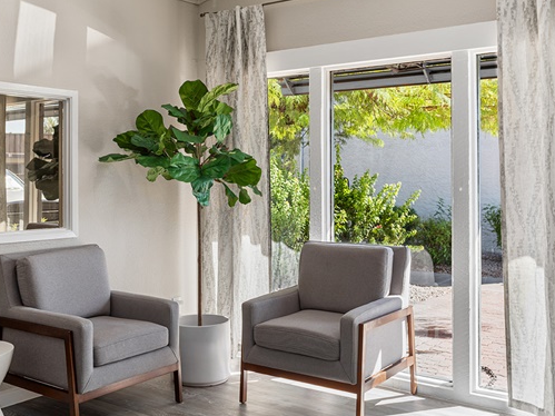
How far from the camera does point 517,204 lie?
380 cm

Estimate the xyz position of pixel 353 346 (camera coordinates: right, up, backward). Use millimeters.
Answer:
(387, -713, -3562)

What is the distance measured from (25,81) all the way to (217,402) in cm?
226

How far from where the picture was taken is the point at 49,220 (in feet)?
13.8

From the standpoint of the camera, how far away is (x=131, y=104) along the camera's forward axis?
4.73 meters

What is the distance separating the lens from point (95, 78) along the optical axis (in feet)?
14.6

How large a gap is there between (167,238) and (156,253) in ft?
0.49

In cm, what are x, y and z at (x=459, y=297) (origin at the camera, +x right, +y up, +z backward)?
(108, -53, -413)

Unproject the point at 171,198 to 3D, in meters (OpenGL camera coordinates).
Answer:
(-0.80, 0.07, -5.06)

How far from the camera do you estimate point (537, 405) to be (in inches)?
149

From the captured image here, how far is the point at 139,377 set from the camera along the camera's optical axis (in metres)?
3.72

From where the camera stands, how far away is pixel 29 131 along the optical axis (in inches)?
160

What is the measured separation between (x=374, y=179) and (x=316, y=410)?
1.51 meters

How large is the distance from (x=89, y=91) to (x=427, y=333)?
8.81 feet

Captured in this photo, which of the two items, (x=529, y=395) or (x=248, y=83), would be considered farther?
(x=248, y=83)

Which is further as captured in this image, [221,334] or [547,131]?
[221,334]

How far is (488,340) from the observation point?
4.11 metres

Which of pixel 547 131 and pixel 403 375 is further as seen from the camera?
pixel 403 375

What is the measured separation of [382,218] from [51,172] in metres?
2.15

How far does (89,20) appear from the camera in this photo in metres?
4.41

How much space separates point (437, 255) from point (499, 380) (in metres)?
0.80
